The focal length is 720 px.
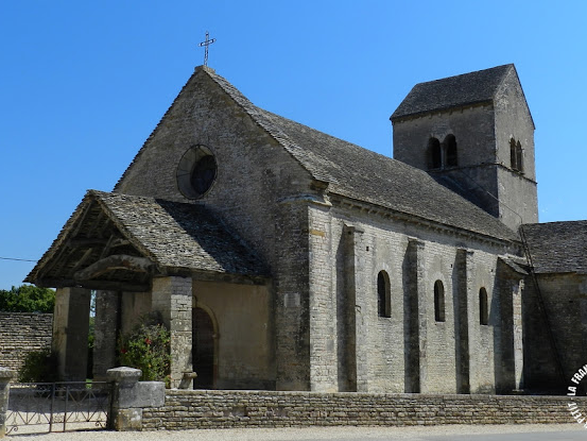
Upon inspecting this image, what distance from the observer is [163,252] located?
56.5 ft

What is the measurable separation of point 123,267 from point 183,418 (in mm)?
5393

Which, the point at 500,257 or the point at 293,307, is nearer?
the point at 293,307

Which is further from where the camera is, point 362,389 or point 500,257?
point 500,257

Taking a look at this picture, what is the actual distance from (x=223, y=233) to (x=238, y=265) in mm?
1810

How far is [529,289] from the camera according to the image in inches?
1182

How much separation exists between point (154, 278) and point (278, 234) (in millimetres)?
3917

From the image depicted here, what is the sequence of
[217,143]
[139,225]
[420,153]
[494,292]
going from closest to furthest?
1. [139,225]
2. [217,143]
3. [494,292]
4. [420,153]

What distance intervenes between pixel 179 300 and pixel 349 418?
188 inches

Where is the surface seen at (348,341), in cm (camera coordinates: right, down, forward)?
(153, 334, 1999)

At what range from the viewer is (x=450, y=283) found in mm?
25147

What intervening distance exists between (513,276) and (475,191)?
7000mm

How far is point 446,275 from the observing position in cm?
2496

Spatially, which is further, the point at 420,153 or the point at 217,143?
the point at 420,153

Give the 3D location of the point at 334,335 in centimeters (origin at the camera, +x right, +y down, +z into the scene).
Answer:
(112, 309, 1950)

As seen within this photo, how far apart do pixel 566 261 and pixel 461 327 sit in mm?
7173

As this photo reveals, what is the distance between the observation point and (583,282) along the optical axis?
28.7 m

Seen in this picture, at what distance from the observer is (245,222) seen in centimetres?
2068

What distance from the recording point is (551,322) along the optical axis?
96.0ft

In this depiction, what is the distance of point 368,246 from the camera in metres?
21.4

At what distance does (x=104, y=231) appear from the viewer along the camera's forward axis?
19.5 m

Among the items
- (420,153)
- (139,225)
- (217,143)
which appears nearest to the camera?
(139,225)

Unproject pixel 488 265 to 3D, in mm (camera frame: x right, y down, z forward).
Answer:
(7551, 1724, 27835)
